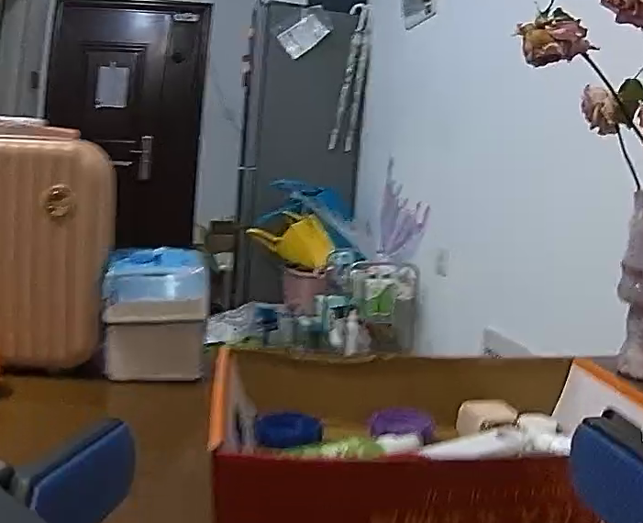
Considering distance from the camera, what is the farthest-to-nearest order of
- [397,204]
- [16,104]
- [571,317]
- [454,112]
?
[16,104], [397,204], [454,112], [571,317]

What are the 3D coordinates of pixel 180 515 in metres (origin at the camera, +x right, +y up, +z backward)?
(-0.091, -0.161, -0.409)

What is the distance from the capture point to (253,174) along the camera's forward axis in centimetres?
320.8

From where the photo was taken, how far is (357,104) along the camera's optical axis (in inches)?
127.88

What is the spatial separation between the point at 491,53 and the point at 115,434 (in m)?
1.90

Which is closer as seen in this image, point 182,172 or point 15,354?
point 15,354

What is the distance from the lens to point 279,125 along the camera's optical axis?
10.481 ft

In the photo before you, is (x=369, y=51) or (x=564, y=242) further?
(x=369, y=51)

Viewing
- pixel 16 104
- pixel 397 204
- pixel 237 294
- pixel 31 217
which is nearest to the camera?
pixel 31 217

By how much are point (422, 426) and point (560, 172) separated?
1.07m

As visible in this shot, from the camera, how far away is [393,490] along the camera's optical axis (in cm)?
36.2

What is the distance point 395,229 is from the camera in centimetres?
262.7

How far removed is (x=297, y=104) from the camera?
3200 mm

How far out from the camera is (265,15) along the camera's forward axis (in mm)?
3122

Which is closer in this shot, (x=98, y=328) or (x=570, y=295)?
(x=98, y=328)

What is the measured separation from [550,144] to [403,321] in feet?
3.30

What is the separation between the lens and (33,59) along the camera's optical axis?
422.4 centimetres

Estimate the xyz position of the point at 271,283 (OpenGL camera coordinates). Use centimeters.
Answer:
(-23.8, -10.7, -328.7)

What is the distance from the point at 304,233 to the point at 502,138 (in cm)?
125.5

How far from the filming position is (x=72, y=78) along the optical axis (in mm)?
4578

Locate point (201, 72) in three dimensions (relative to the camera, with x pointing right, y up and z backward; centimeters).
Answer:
(-87.3, 135.9, -476.3)

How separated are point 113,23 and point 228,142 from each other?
123.3cm

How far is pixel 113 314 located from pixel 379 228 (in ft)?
7.47
